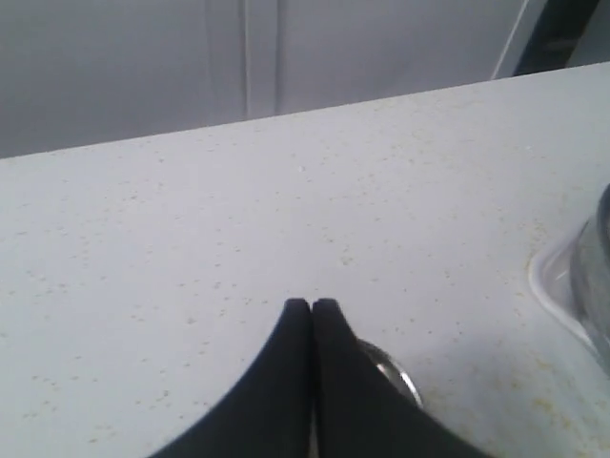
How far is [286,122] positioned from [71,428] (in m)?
0.268

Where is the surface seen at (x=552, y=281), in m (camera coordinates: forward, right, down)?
(0.307, 0.161, 0.048)

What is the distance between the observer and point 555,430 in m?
0.251

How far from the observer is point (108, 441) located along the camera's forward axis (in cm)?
23.0

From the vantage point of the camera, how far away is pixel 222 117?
2.949ft

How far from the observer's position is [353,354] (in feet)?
0.288

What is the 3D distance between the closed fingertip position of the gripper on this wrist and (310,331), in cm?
2.4

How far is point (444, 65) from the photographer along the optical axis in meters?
1.012

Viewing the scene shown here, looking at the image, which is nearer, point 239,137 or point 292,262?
point 292,262

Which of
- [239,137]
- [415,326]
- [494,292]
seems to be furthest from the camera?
[239,137]

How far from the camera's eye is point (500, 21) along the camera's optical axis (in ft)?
3.207

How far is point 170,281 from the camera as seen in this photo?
0.290 meters

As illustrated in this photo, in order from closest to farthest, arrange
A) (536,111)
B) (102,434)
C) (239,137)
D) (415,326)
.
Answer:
(102,434) < (415,326) < (239,137) < (536,111)

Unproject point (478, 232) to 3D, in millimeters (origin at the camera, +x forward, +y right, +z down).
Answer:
(338, 126, 17)

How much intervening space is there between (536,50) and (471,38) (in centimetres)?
19.1

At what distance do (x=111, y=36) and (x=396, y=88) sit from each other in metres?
0.572

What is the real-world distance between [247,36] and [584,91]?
0.523 metres

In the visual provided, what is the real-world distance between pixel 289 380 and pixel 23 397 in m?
0.223

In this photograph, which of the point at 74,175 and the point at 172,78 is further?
the point at 172,78

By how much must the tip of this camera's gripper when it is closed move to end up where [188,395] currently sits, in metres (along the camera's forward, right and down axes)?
(0.127, -0.062, 0.066)

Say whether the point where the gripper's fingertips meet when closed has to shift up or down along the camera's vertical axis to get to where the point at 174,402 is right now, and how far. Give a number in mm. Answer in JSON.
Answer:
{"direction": "down", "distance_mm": 68}

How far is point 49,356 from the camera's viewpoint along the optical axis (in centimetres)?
25.4

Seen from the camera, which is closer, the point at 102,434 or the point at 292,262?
the point at 102,434

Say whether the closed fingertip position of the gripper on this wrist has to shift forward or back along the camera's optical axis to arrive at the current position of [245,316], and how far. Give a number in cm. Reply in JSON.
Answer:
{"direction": "forward", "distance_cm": 15.9}

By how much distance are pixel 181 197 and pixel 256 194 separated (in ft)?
0.177

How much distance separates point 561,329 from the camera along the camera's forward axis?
29.1cm

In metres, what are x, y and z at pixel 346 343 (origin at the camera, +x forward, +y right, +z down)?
(0.092, 0.008, 0.026)
